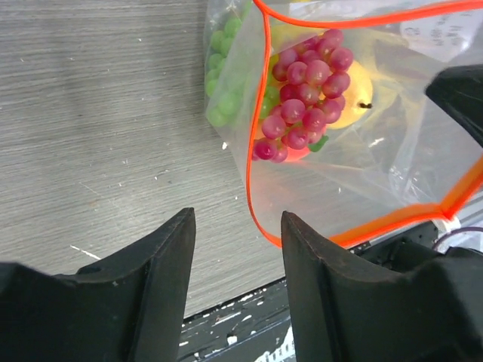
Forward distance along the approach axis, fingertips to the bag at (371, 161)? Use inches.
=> 8.6 in
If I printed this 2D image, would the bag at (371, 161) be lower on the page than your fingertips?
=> no
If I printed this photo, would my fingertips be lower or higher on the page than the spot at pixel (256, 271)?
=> higher
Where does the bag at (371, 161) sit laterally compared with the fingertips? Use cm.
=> 19.2 cm to the right
